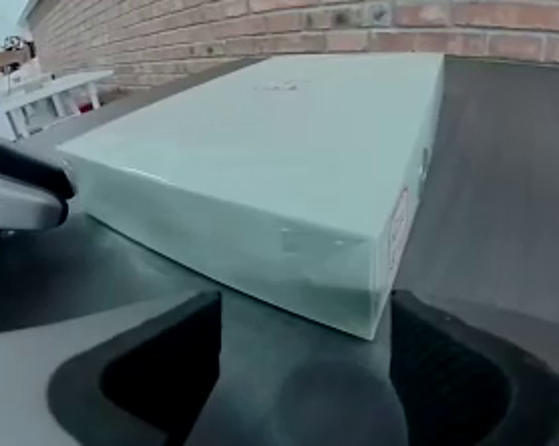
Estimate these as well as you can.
the spot at [278, 71]/the box at [266, 159] closer to camera: The box at [266, 159]
the spot at [340, 290]/the spot at [334, 37] closer to camera: The spot at [340, 290]
the spot at [493, 203]/the spot at [473, 161] closer to camera: The spot at [493, 203]
the spot at [467, 95]/the spot at [278, 388] closer to camera: The spot at [278, 388]
